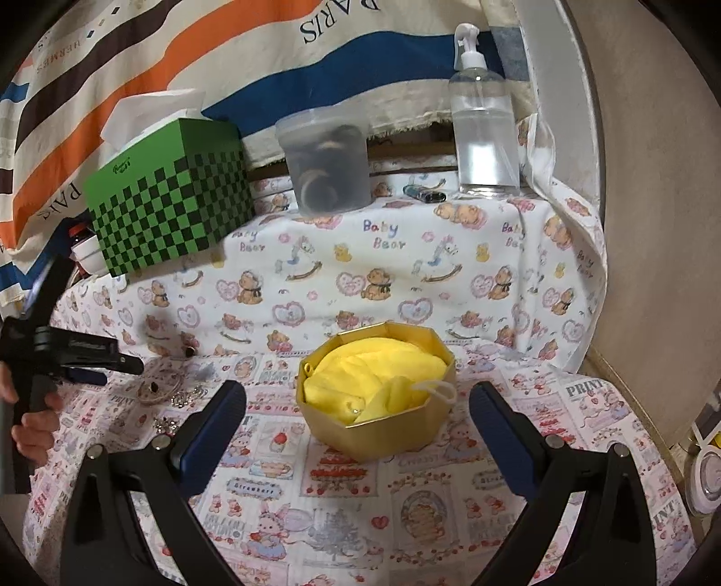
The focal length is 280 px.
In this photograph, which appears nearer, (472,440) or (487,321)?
(472,440)

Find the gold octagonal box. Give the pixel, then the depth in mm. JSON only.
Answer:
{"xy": [383, 428], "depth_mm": 158}

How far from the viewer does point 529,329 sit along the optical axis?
0.813 ft

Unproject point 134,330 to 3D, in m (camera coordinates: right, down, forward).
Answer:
(-0.325, 0.038, 0.304)

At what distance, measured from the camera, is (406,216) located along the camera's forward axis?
231 mm

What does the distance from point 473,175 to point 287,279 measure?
0.747ft

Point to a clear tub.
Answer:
[328,166]

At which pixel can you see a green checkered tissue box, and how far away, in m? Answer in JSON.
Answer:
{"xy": [171, 211], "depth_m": 0.207}

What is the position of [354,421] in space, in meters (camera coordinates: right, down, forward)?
(-0.003, 0.078, 0.173)

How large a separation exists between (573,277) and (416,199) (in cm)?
20.3

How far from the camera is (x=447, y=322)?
28.4cm

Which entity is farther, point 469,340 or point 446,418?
point 469,340

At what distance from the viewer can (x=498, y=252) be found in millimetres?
240

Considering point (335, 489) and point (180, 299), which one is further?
point (180, 299)

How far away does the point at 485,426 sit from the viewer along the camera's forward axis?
8.9 cm

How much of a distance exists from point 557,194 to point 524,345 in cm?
16.7

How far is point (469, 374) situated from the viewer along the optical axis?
0.241 metres

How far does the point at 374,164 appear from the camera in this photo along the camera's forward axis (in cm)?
31.0

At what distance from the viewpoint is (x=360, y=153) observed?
23.6cm

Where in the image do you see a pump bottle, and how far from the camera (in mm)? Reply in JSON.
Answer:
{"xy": [485, 121], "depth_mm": 219}

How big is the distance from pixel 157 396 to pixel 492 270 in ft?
1.293
